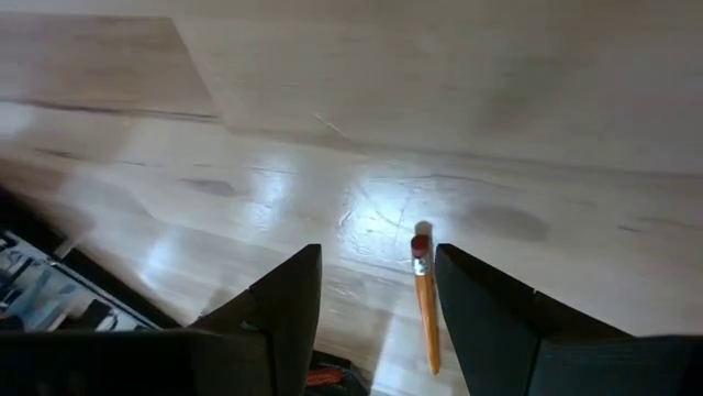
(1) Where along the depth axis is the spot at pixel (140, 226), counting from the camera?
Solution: The depth is 0.267 metres.
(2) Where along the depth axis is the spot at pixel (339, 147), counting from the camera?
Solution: The depth is 0.123 metres.
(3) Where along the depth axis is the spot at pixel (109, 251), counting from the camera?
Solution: The depth is 0.368 metres.
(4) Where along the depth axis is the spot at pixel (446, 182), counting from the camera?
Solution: The depth is 0.119 metres.
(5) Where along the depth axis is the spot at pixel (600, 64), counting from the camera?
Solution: The depth is 0.075 metres.
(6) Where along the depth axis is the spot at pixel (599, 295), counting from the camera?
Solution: The depth is 0.141 metres.
